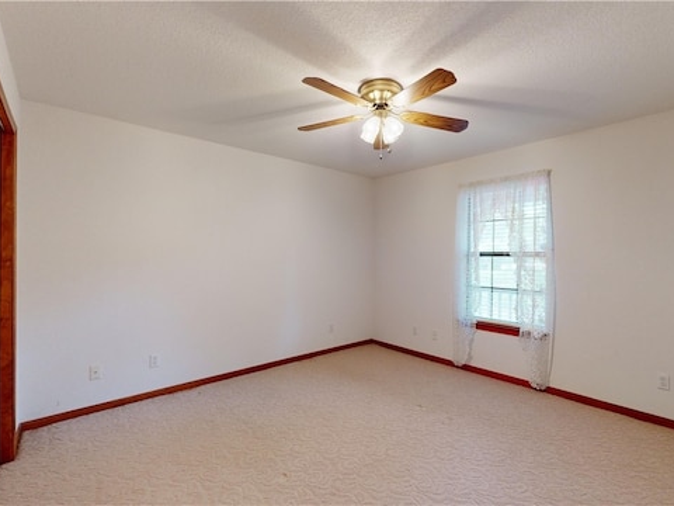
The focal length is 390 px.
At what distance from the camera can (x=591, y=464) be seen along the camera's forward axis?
227 cm

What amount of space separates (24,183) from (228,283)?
1735 mm

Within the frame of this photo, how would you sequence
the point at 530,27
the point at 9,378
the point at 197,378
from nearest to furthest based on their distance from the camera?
the point at 530,27, the point at 9,378, the point at 197,378

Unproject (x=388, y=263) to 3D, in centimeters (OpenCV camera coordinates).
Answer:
(69, 14, 514)

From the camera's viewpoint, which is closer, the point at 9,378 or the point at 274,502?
the point at 274,502

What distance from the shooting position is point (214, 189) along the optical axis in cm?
389

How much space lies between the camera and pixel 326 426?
9.44ft

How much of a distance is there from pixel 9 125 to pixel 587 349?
14.3 feet

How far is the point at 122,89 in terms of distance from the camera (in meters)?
2.68

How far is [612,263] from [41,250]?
173 inches

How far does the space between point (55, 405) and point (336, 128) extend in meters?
3.02

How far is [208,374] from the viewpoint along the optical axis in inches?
152

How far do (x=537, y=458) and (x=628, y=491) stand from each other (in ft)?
1.57

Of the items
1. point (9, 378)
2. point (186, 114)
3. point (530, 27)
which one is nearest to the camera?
point (530, 27)

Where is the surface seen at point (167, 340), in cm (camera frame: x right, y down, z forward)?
(-150, 79, 363)

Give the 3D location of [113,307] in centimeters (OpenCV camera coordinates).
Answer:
(-182, 44, 334)

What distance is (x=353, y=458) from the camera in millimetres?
2434

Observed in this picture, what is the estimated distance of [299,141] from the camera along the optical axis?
3718 mm

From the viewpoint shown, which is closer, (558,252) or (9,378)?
(9,378)

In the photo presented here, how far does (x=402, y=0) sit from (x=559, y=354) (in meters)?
3.15

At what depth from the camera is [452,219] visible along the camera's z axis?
14.2ft

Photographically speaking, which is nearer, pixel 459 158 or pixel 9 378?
pixel 9 378

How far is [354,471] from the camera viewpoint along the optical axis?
2.30 meters
